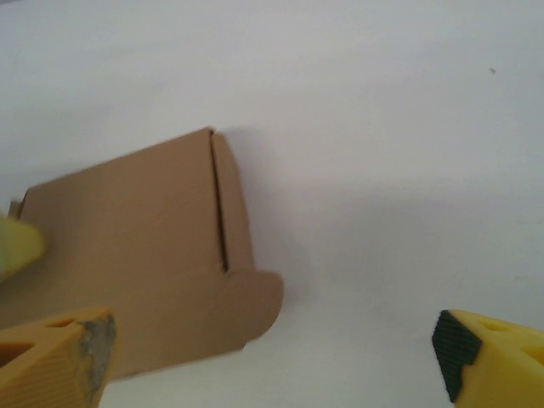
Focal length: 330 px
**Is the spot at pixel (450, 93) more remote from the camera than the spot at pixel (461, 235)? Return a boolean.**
True

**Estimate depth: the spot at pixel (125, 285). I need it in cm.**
It's about 18.3 cm away.

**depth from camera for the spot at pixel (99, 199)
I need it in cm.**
It's about 21.9 cm away.

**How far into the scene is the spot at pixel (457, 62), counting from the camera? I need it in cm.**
Somewhere near 24.2 cm.

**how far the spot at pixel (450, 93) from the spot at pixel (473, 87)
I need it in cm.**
1.5 cm or so.

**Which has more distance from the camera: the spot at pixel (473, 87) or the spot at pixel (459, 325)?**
The spot at pixel (473, 87) is the more distant one.

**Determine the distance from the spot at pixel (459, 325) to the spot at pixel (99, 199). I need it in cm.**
Close to 21.5 cm.

